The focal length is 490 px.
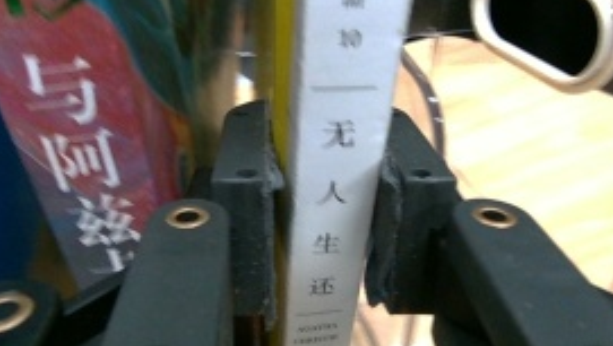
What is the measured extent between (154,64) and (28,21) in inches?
0.87

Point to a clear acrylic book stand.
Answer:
(593, 10)

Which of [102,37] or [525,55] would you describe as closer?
[102,37]

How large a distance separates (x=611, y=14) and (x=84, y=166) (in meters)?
0.17

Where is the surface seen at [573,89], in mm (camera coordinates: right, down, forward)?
(94, -30, 176)

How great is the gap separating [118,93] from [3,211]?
0.336 ft

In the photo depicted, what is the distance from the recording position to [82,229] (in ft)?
0.22

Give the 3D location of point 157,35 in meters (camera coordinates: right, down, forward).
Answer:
(-0.023, -0.021, 0.073)

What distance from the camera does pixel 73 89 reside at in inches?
2.17

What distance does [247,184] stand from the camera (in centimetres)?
7.6

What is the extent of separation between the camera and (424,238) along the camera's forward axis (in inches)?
3.21

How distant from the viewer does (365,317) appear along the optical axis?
0.694 feet

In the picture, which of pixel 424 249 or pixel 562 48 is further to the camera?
pixel 562 48

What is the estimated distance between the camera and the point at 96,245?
0.07 m

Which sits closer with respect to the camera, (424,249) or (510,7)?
(424,249)

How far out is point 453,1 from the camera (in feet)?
0.77

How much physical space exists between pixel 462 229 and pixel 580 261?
0.21 meters

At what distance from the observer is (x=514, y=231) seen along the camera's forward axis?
0.07 metres
